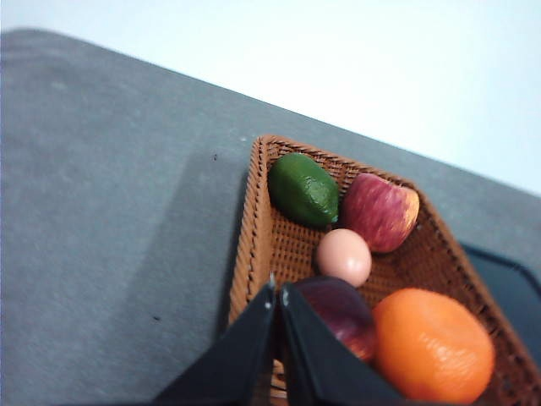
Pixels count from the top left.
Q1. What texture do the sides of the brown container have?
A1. They have a woven, wicker-like texture.

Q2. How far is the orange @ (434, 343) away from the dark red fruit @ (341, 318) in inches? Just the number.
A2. 2.3

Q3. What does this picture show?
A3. A brown basket holding several fruit-like items and an egg-shaped object sits on a grey surface, with dark gripper fingers in front of it.

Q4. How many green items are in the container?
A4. Just one

